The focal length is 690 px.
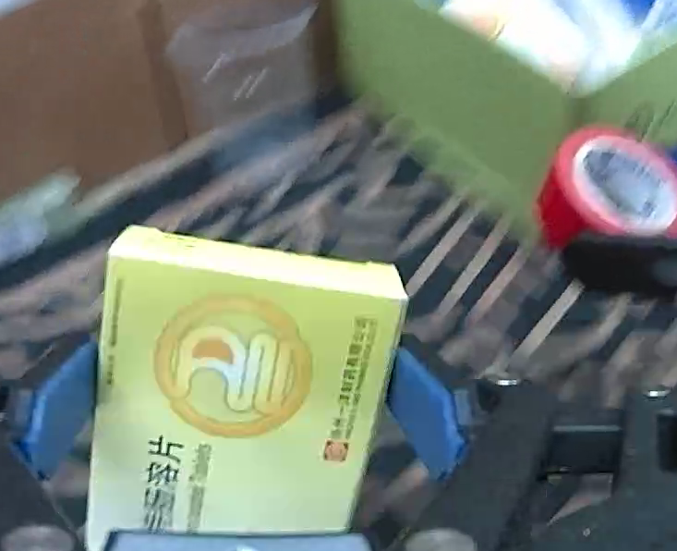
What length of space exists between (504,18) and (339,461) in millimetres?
250

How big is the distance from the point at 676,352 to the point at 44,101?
30.1 cm

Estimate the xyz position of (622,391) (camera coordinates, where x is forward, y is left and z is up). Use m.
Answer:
(0.248, -0.111, -0.047)

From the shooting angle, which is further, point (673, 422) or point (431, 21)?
point (431, 21)

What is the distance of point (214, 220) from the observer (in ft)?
1.054

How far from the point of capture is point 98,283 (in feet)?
0.971

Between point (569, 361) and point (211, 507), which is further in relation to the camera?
point (569, 361)

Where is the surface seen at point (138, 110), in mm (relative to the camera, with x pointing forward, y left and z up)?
(328, 101, 83)

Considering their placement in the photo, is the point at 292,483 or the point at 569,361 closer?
the point at 292,483

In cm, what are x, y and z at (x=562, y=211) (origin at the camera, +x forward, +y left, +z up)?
(19.0, -6.5, 1.7)

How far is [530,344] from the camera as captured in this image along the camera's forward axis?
10.49 inches

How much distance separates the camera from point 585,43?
302mm

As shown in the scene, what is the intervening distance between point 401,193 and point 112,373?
0.228 meters

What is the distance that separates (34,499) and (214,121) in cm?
26.7

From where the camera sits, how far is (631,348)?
0.262 metres

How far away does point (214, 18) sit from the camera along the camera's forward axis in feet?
1.063

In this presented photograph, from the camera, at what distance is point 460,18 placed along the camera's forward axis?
28.3 cm

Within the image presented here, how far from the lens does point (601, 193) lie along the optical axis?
18.7 cm

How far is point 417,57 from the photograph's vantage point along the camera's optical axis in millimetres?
324

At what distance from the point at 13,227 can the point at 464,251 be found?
210 mm

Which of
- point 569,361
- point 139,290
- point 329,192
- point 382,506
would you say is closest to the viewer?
point 139,290

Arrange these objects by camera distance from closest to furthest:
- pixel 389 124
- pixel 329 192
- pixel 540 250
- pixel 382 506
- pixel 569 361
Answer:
pixel 382 506 → pixel 569 361 → pixel 540 250 → pixel 329 192 → pixel 389 124

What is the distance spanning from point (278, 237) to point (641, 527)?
25.8 cm
